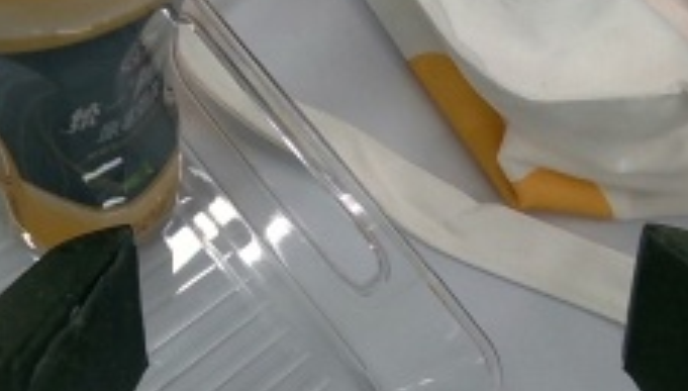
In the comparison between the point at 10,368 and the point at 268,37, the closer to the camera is the point at 10,368.
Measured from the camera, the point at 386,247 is 23.4cm away.
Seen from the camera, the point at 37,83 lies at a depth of 10.6cm.
